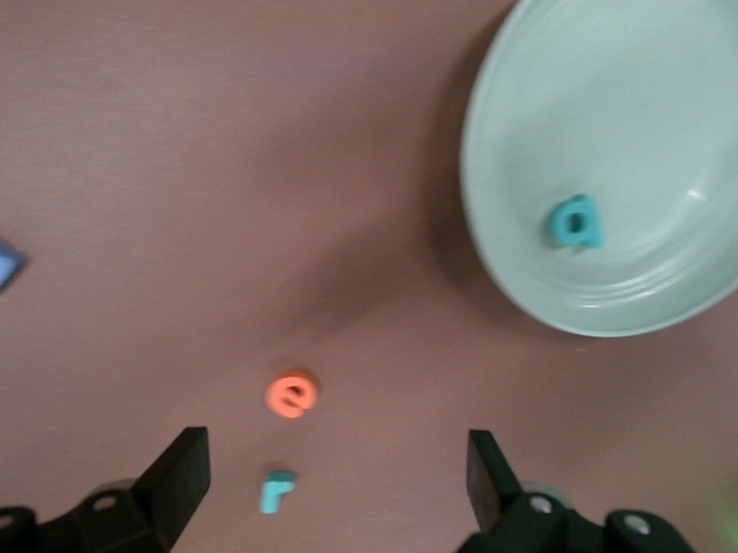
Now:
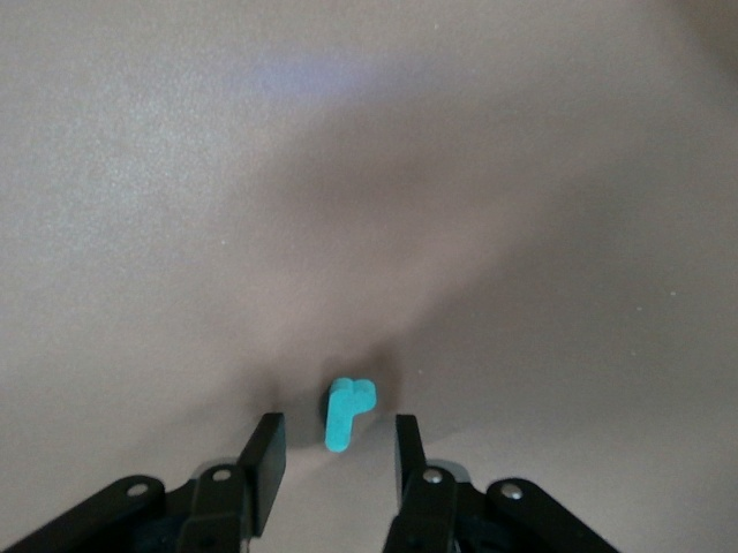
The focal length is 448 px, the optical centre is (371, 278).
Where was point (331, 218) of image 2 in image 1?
[265, 391]
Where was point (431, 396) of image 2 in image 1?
[325, 478]
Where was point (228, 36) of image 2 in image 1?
[206, 304]
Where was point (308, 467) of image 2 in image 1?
[251, 520]
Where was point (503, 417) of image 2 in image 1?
[367, 487]
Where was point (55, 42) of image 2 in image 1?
[104, 308]
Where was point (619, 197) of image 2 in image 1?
[429, 375]
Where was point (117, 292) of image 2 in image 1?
[135, 433]
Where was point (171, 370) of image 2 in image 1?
hidden
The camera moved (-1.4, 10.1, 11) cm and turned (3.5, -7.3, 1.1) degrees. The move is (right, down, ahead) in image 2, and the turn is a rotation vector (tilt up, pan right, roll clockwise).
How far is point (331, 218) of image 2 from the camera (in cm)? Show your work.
Same point in image 1: (265, 391)
Lens distortion: small
Without the rotation = (265, 391) rotated by (-3.5, 7.3, -1.1) degrees = (325, 419)
Parallax in y = 419 - 218 = 201 px
Pixels from centre = 419 - 278 = 141 px
Depth = (focal length * move down - pixels from centre * move ahead) / parallax = (448 * 10.1 - 141 * 11) / 201 = (4524.8 - 1551) / 201 = 2973.8 / 201 = 14.8 cm
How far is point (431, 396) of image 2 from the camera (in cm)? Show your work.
Same point in image 1: (325, 478)
Lens distortion: small
Without the rotation = (325, 478) rotated by (-3.5, 7.3, -1.1) degrees = (386, 511)
Parallax in y = 511 - 396 = 115 px
Pixels from centre = 511 - 278 = 233 px
Depth = (focal length * move down - pixels from centre * move ahead) / parallax = (448 * 10.1 - 233 * 11) / 115 = (4524.8 - 2563) / 115 = 1961.8 / 115 = 17.1 cm
